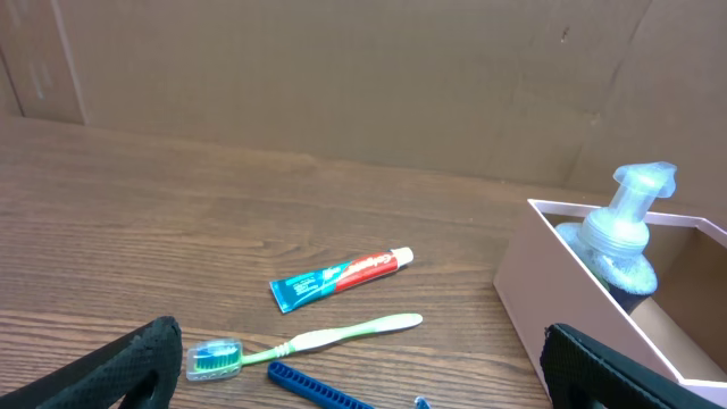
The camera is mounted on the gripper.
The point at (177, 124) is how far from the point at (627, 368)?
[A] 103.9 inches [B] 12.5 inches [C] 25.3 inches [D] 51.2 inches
C
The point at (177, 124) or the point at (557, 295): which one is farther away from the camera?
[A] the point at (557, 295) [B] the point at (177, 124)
B
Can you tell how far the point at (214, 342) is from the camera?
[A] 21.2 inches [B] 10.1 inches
B
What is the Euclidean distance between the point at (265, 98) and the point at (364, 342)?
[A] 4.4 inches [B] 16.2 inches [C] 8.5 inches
B
